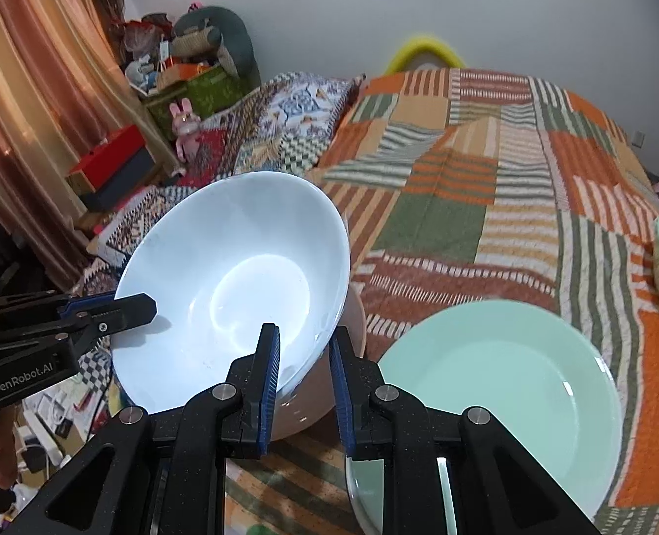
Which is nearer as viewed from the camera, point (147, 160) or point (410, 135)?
point (410, 135)

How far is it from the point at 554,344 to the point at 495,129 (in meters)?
0.424

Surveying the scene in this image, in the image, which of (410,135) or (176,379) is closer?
(176,379)

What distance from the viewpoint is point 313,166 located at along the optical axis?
22.15 inches

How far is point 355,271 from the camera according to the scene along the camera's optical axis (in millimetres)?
292

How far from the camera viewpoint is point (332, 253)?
0.140 meters

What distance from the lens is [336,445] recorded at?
184 mm

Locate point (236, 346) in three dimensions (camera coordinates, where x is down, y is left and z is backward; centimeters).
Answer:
(4.5, 5.2, -16.4)

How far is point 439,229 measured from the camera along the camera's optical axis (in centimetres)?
30.1

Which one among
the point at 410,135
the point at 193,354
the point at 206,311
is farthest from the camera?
the point at 410,135

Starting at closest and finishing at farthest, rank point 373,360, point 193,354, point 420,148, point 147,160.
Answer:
1. point 193,354
2. point 373,360
3. point 420,148
4. point 147,160

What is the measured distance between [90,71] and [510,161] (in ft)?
5.939

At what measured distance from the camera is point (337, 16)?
108.0 cm

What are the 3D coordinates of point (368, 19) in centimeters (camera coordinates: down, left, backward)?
(-114.5, -21.6, -105.4)

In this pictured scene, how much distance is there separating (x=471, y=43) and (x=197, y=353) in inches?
60.35

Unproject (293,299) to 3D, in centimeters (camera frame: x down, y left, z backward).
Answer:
(1.8, 2.0, -16.8)

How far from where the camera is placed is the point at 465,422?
67 mm

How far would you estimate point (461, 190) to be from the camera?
1.097 ft

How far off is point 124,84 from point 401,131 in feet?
5.025

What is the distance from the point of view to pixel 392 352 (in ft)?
0.636

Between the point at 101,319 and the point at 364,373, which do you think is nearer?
the point at 364,373

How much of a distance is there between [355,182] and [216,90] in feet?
4.256

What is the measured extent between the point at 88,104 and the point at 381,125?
1.490 meters
